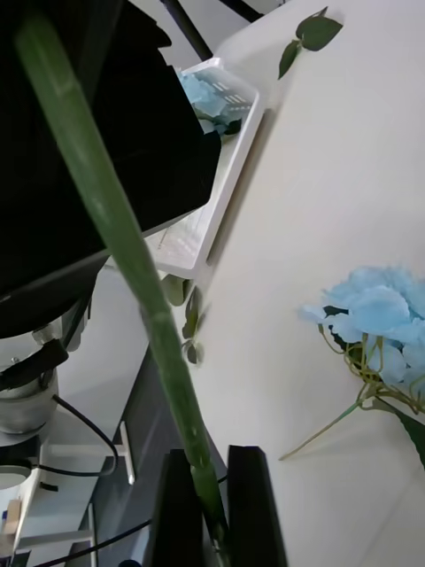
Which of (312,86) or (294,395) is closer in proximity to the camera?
(294,395)

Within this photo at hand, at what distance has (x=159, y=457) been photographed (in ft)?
7.82

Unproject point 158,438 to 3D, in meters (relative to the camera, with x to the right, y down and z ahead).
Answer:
(-0.346, 1.089, 2.446)

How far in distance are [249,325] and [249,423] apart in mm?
139

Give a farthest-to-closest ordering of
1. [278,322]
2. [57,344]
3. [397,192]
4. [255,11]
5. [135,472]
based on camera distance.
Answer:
1. [135,472]
2. [255,11]
3. [278,322]
4. [397,192]
5. [57,344]

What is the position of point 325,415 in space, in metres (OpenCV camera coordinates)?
(0.126, 0.140, 0.372)

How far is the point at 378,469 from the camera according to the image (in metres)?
0.31

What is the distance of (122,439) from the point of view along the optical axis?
9.760 feet

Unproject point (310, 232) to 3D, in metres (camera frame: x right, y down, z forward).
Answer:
(0.133, -0.068, 0.451)

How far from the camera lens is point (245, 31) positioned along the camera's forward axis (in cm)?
77.0

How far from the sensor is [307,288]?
0.43 metres

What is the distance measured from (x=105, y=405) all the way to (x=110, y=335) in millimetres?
699

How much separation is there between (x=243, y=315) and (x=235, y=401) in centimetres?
12.9

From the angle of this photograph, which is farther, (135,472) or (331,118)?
(135,472)

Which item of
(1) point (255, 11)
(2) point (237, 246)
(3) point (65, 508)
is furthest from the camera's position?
(3) point (65, 508)

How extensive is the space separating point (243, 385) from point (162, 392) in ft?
7.17

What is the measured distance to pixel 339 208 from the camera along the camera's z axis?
0.41 m

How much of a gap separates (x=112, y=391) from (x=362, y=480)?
113.86 inches

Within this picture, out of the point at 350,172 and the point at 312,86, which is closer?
the point at 350,172

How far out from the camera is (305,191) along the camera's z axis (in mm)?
476

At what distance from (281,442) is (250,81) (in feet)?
1.79

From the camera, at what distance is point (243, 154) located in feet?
1.96

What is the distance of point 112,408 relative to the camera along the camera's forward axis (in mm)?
3038
